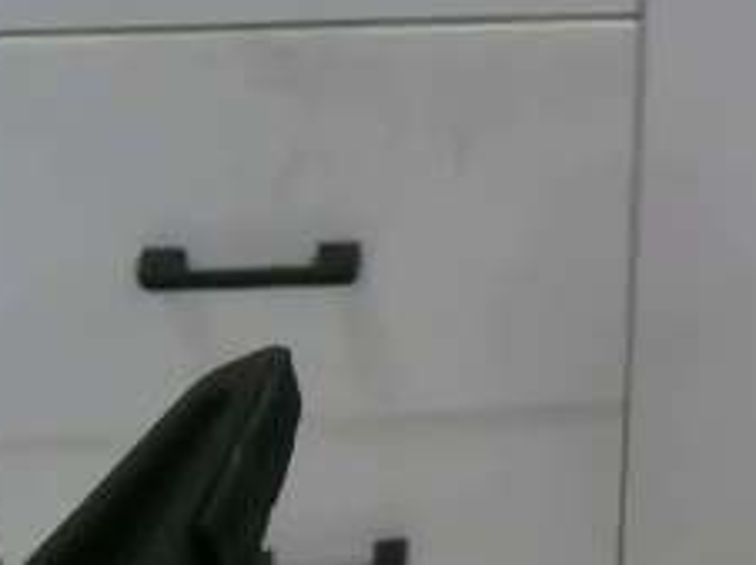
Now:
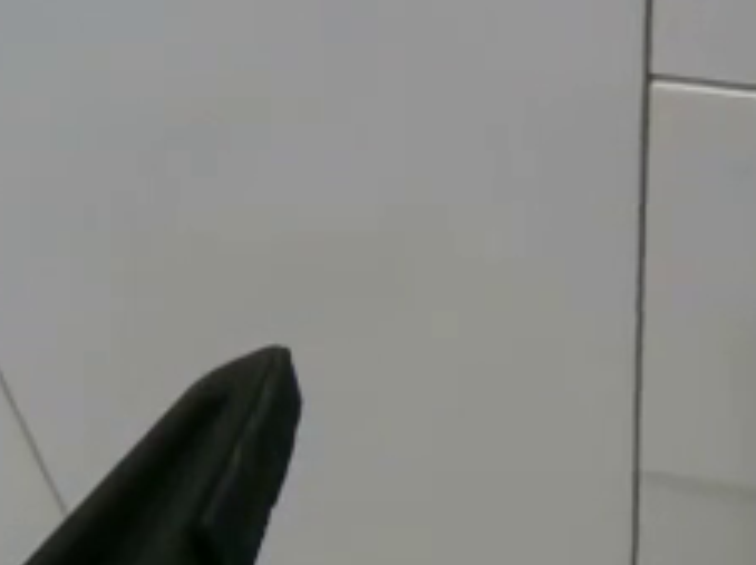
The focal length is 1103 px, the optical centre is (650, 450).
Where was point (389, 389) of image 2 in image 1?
out of view
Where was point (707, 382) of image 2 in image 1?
out of view
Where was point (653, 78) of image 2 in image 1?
out of view
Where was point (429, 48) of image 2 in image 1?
out of view
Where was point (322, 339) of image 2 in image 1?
out of view
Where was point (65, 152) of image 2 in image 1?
out of view
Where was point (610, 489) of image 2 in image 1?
out of view
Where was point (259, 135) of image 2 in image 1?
out of view
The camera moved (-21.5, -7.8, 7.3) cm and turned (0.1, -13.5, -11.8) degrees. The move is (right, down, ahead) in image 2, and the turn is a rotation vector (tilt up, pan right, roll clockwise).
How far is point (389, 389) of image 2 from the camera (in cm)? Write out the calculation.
Match in image 1: out of view, so can't triangulate
Depth ≈ 57.1 cm
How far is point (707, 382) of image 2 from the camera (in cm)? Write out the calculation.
Match in image 1: out of view, so can't triangulate
Depth ≈ 52.4 cm
